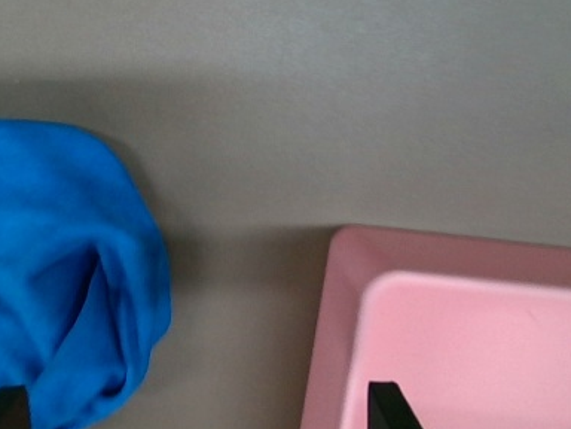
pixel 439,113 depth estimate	32 centimeters
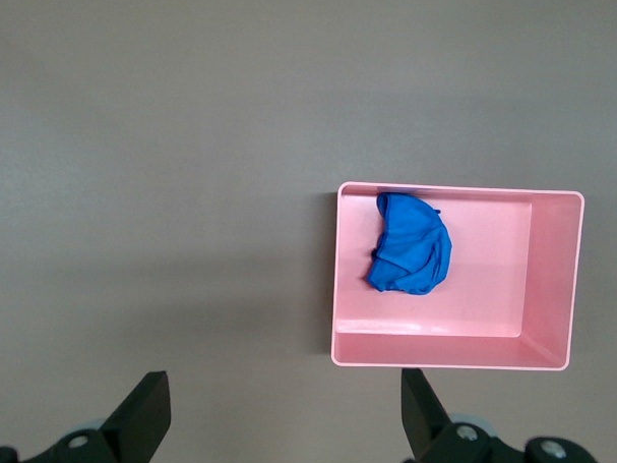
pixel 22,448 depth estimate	63 centimeters
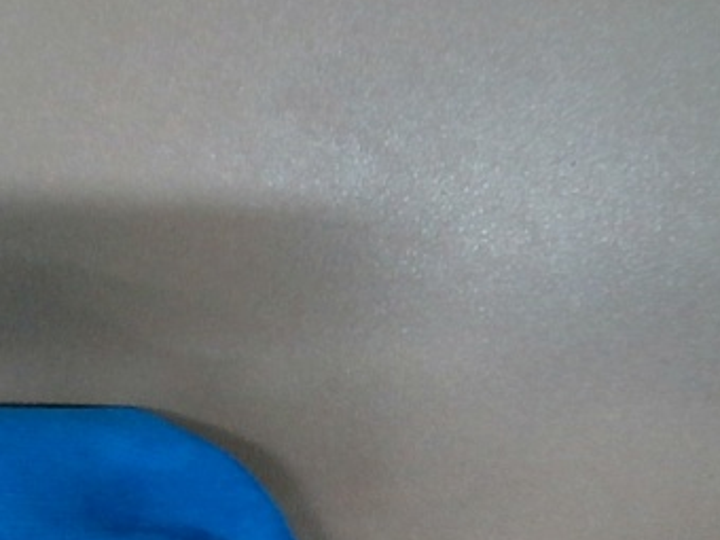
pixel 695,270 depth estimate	17 centimeters
